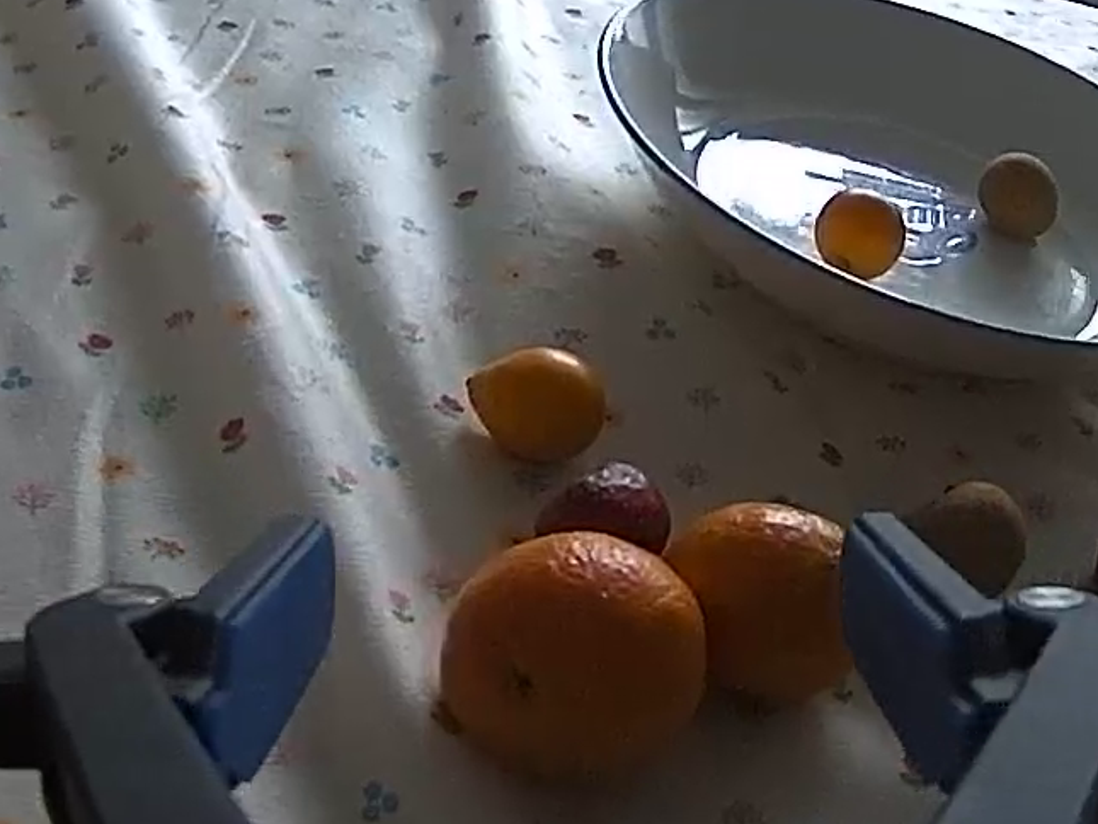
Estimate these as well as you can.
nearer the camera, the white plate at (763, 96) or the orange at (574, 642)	The orange
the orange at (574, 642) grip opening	4.2 cm
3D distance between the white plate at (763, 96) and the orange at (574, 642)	26.1 cm
